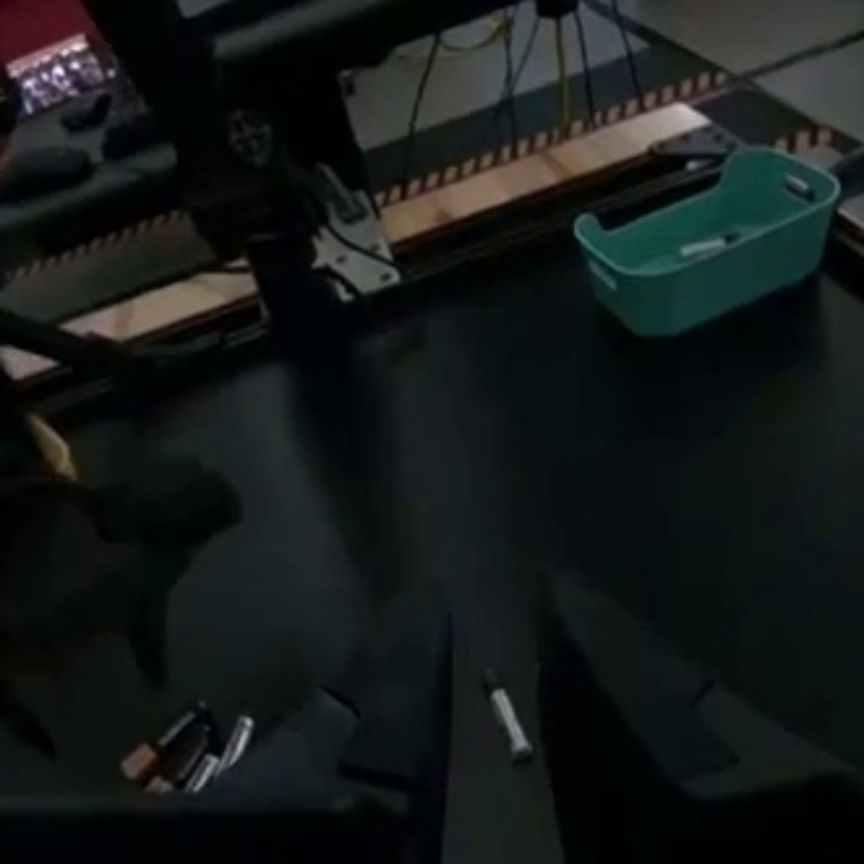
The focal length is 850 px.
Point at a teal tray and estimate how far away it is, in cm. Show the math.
Pixel: (732, 262)
Edges: (596, 288), (838, 189)
Size in pixels = sqrt((838 - 596)^2 + (288 - 189)^2) = 261 px
Real size: about 16.5 cm
Distance = focal length * real size / size in pixels = 850 * 16.5 / 261 = 53.7 cm
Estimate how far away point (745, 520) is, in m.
0.442
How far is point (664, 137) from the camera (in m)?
0.763
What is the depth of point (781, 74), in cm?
264.1
